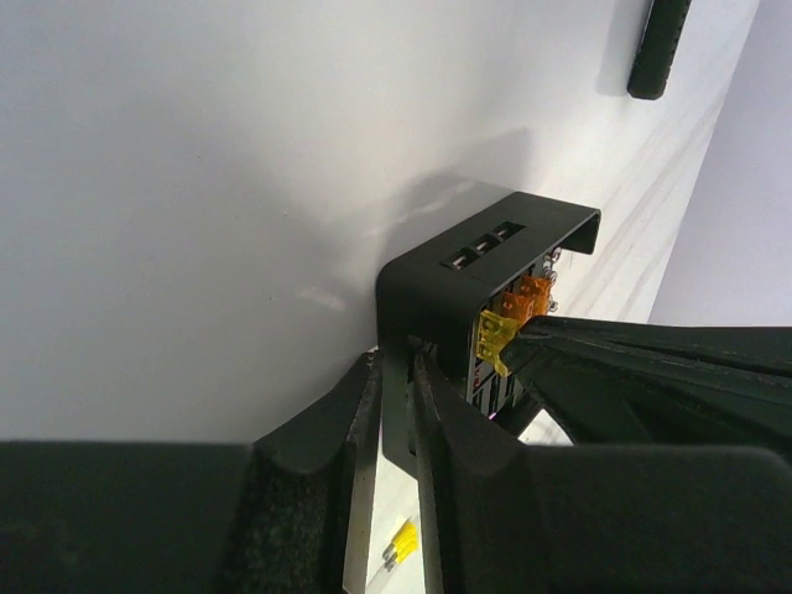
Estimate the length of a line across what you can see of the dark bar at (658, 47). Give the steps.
Actual span ≈ 1.8 cm
Opposite edges: (640, 42), (675, 52)
Apparent span = √((675 - 640)² + (52 - 42)²) = 36 px
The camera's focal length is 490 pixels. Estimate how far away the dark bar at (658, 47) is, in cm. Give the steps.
Depth = focal length × actual span / apparent span = 490 × 1.8 / 36 = 24.5 cm
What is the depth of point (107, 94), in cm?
7.4
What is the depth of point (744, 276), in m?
0.551
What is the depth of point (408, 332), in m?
0.138
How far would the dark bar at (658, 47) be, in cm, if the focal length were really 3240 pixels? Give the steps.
Depth = focal length × actual span / apparent span = 3240 × 1.8 / 36 = 162.0 cm
